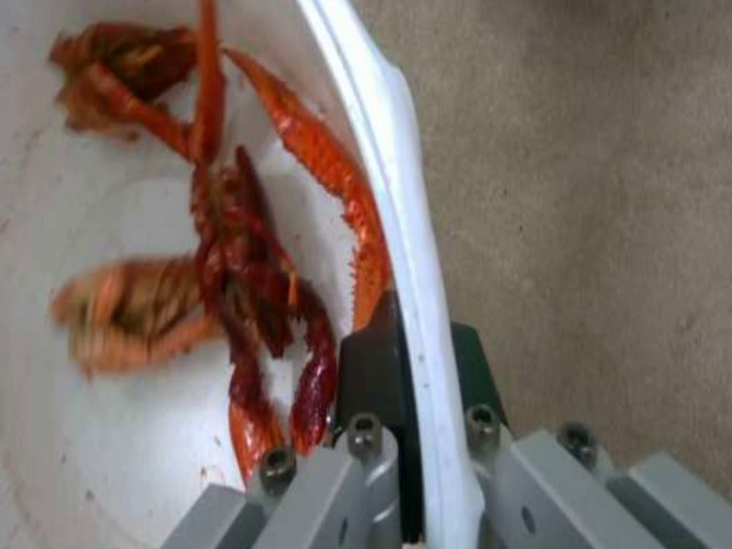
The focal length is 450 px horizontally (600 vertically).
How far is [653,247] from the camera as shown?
1.984 feet

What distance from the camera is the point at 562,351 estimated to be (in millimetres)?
663

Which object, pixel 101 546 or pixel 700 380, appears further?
pixel 700 380

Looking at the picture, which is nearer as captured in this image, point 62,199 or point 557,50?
point 62,199

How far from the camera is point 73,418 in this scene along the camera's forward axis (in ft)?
0.635

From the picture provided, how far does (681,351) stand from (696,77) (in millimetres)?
265

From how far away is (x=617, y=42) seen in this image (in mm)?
601

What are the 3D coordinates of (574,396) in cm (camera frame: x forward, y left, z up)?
(66.2, -30.7, -13.4)

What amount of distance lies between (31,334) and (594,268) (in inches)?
25.35

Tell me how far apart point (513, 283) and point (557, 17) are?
0.936ft

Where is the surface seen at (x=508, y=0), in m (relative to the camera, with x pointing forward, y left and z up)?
(0.650, -0.205, 0.294)

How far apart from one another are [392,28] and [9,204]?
61.1cm

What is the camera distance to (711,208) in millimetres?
576

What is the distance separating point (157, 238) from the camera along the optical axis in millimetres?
191

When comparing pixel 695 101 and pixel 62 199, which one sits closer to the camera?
pixel 62 199

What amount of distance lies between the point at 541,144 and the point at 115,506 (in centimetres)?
61.9

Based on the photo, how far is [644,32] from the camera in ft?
1.928

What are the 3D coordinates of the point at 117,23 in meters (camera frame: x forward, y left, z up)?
(0.171, 0.094, 0.071)

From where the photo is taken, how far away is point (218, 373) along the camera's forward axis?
190 millimetres

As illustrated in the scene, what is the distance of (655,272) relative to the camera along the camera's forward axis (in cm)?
60.6

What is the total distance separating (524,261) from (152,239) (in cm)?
58.3
